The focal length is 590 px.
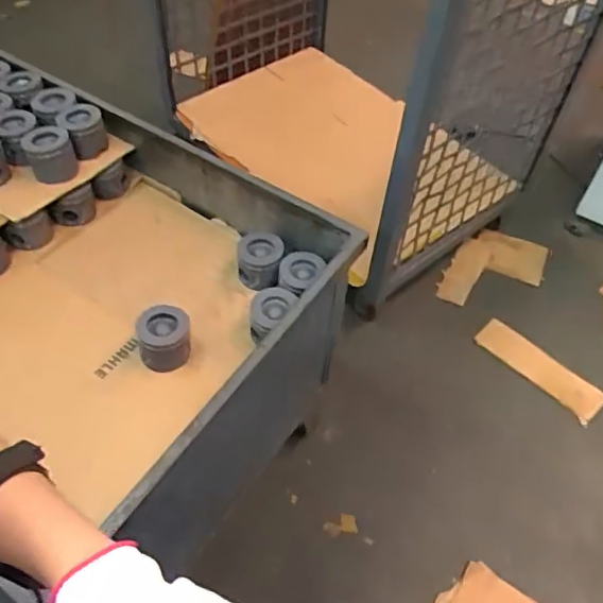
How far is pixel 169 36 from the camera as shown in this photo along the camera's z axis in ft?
6.814

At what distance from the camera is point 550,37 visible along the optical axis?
4.472ft

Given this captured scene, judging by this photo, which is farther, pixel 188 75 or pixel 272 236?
pixel 188 75

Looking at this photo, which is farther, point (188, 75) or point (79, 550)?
point (188, 75)

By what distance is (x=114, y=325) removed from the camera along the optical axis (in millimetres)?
1096

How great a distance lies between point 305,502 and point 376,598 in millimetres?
270

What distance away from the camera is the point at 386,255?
1666 mm

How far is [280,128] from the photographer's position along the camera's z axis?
220.5cm

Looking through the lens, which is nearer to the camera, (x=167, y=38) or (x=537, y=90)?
(x=537, y=90)

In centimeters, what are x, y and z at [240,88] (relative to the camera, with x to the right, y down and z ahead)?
(-23.0, -80.1, 222.3)

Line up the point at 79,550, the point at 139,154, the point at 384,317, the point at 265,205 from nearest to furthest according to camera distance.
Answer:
the point at 79,550 → the point at 265,205 → the point at 139,154 → the point at 384,317

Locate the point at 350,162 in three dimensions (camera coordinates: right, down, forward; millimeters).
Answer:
(178, -499, 2126)

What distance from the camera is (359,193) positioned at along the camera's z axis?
81.59 inches

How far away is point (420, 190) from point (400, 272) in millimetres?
284

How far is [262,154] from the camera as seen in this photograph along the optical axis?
85.38 inches

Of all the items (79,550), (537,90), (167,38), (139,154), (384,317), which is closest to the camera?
(79,550)

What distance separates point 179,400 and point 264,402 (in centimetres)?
14.5

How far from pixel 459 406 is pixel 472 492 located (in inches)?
9.79

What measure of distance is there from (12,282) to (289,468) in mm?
793

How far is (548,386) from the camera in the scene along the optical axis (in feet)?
5.561

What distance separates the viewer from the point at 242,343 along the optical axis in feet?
3.563

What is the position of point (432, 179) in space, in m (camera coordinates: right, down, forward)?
(0.326, -0.302, 1.470)

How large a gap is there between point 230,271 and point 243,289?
51mm
